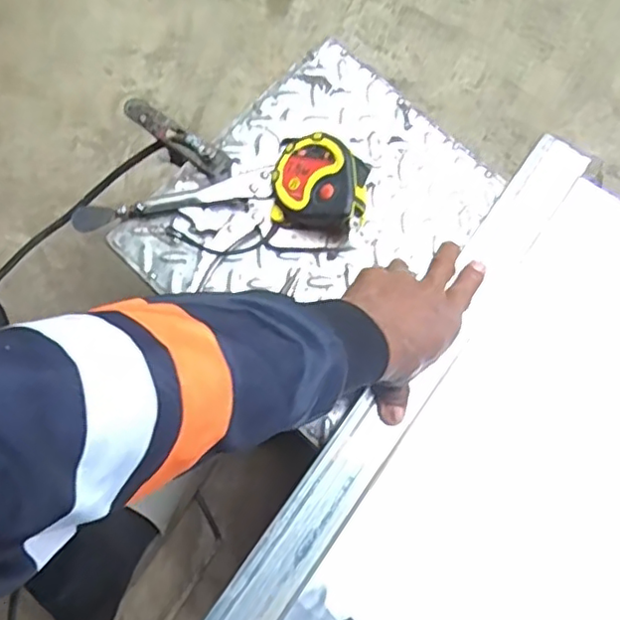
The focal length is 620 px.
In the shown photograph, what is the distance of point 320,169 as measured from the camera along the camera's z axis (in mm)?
528

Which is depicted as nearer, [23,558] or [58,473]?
[58,473]

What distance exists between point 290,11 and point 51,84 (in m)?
0.383

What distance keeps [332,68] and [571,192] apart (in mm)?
257

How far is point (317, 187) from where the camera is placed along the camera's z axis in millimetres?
527

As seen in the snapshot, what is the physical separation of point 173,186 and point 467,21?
0.643 m

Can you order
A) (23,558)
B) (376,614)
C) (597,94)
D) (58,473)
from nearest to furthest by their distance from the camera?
(58,473)
(23,558)
(376,614)
(597,94)

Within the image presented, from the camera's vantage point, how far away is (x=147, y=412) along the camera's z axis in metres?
0.228

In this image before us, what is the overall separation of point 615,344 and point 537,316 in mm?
77

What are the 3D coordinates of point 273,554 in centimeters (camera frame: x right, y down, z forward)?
(-2.8, 19.1, 48.4)

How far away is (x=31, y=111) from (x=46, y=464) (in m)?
0.863

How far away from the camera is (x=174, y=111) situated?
948mm

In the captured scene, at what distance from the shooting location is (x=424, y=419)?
511 mm

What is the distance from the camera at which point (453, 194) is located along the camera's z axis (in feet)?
1.902

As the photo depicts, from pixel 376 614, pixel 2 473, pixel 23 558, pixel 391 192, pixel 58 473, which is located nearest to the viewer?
pixel 2 473

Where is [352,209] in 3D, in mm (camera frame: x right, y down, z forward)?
(35, -84, 514)

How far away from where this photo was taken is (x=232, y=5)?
0.975 metres

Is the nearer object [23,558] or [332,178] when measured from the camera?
[23,558]

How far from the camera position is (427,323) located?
419 mm

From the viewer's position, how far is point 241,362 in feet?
0.903

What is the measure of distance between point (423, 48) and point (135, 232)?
624mm

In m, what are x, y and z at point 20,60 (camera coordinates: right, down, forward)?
(-0.435, -0.375, 0.931)

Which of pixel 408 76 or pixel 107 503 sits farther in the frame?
pixel 408 76
